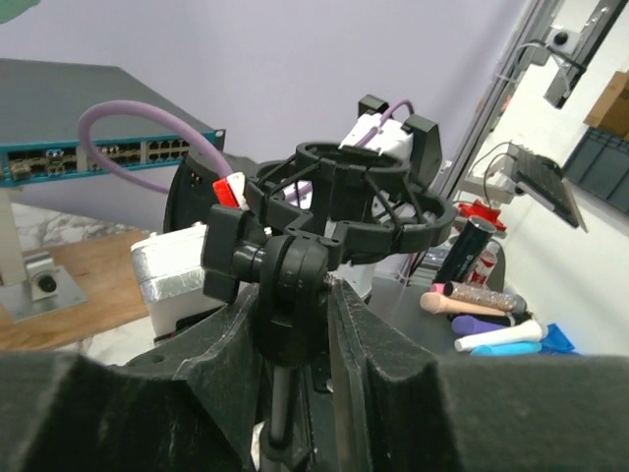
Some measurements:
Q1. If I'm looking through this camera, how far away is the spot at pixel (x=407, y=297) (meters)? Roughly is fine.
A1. 0.93 m

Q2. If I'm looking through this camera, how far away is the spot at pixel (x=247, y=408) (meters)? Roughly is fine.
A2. 0.10 m

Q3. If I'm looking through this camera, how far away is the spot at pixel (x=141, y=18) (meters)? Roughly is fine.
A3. 0.65 m

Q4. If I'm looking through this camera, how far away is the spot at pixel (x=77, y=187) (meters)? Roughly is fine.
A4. 0.79 m

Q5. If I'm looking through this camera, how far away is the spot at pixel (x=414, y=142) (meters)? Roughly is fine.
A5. 0.42 m

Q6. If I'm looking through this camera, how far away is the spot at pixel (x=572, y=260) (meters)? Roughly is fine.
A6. 2.45 m

